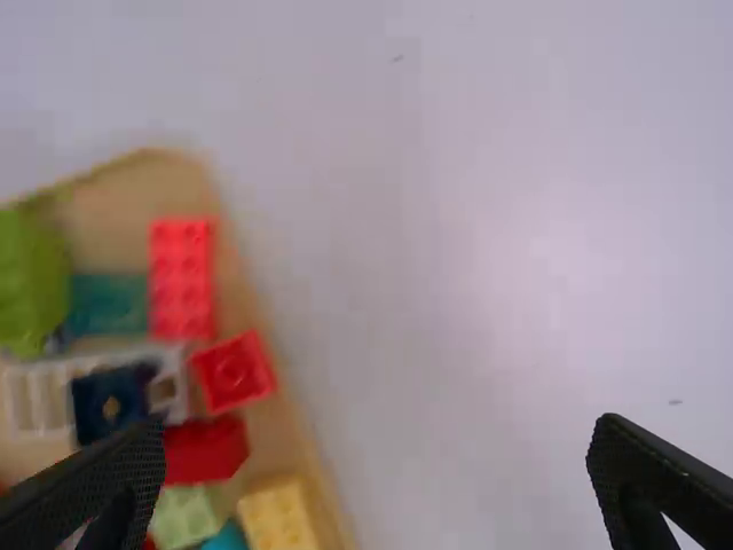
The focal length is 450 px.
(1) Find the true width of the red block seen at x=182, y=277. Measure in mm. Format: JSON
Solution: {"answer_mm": 32}
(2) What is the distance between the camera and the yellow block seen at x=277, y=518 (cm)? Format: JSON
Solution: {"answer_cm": 22.1}
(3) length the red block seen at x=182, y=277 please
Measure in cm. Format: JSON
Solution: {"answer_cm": 6.2}
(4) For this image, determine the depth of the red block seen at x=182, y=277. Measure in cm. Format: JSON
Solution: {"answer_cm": 22.9}
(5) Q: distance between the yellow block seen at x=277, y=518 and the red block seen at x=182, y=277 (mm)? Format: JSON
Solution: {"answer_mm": 130}
